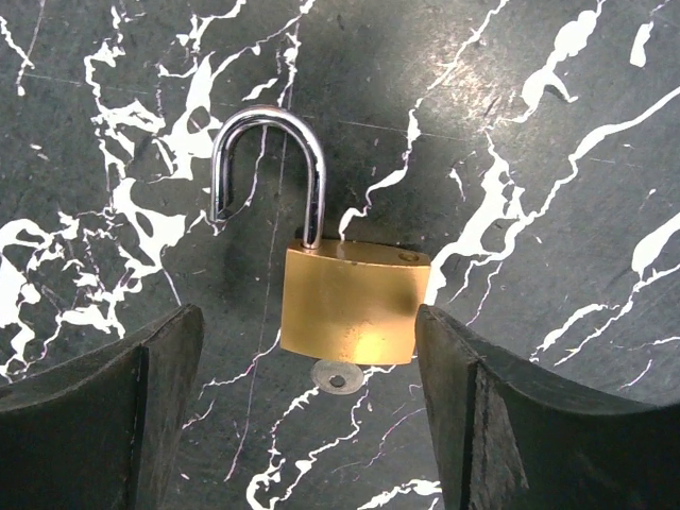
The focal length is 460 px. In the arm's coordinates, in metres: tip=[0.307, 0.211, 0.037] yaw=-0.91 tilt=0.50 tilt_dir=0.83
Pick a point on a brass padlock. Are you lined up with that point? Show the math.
Brass padlock: at (354, 303)
Where the gripper would land: (308, 307)
Gap right in the image ≈ 0.015 m
Gap up in the image ≈ 0.003 m
Image right, in the arm's axes = (cos(yaw), sin(yaw)) = (cos(-0.91), sin(-0.91)) = (0.614, -0.790)
Image up, in the arm's axes = (-sin(yaw), cos(yaw)) = (0.790, 0.614)
Move = gap right × image right + gap up × image up = 0.015 × (0.614, -0.790) + 0.003 × (0.790, 0.614) = (0.012, -0.010) m
New position = tip + move = (0.307, 0.211) + (0.012, -0.010) = (0.319, 0.201) m
Distance to move = √(0.012² + (-0.010)²) = 0.016 m
Lined up (within 0.02 m)? 0.016 < 0.02, so yes
